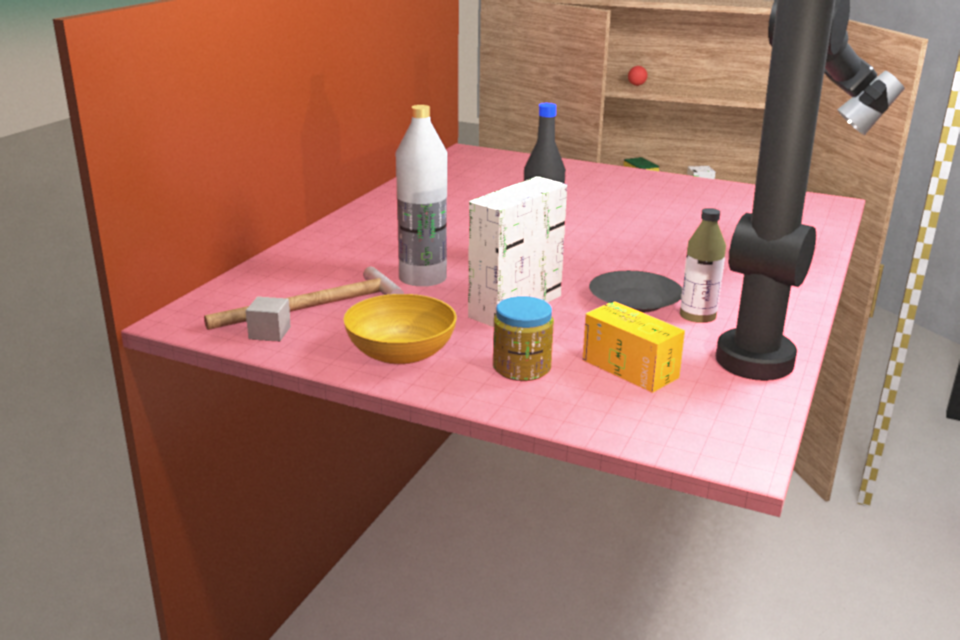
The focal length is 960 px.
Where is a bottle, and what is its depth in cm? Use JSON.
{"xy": [703, 270], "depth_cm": 154.9}
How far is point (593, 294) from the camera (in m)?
1.63
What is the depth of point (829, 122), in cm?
244.5
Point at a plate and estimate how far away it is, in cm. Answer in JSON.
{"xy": [636, 289], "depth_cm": 170.0}
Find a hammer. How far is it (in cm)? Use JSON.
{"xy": [315, 298], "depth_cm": 160.9}
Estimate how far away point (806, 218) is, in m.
2.06
